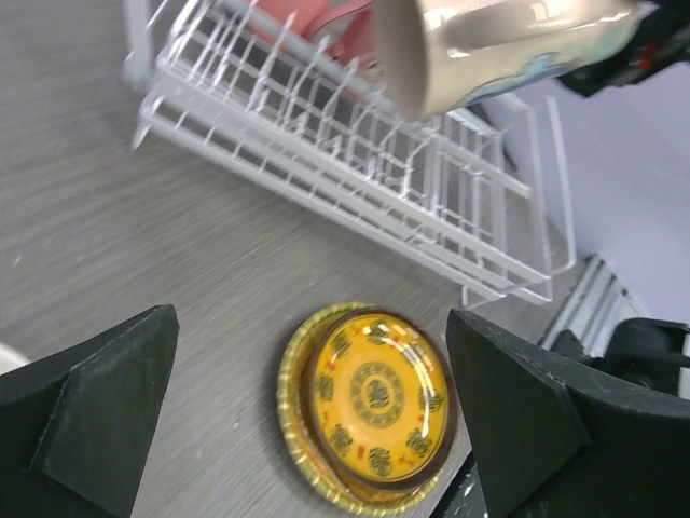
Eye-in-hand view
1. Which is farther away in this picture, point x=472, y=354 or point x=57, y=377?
Point x=472, y=354.
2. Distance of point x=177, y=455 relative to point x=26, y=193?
8.8 in.
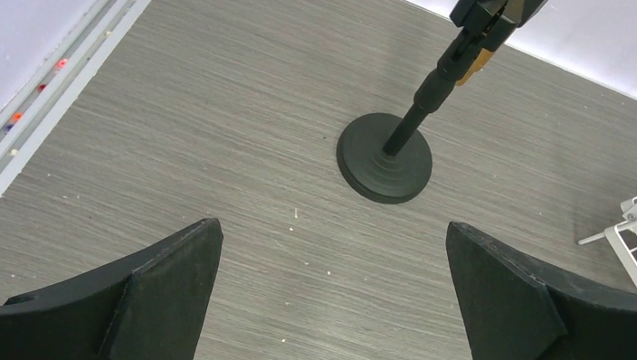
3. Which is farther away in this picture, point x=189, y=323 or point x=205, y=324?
Point x=205, y=324.
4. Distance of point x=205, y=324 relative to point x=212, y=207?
4.2 in.
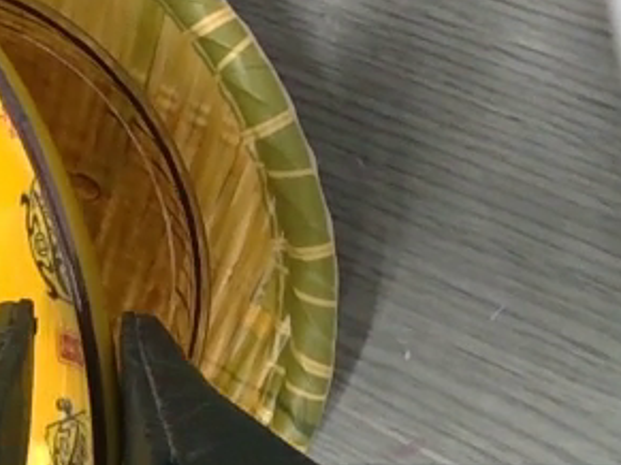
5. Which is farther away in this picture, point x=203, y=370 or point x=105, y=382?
Point x=203, y=370.
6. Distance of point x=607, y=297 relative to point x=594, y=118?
1.3 in.
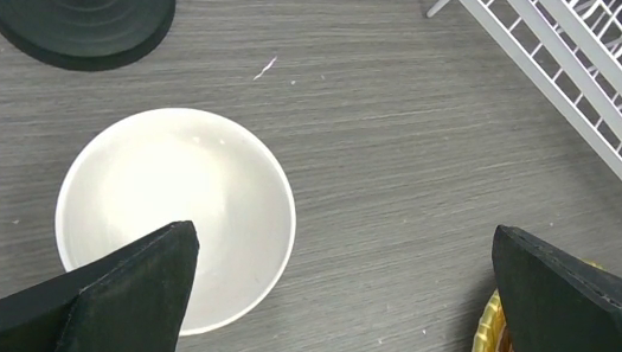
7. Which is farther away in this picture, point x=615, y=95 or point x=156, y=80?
Point x=615, y=95.
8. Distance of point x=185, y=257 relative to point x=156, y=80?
8.7 in.
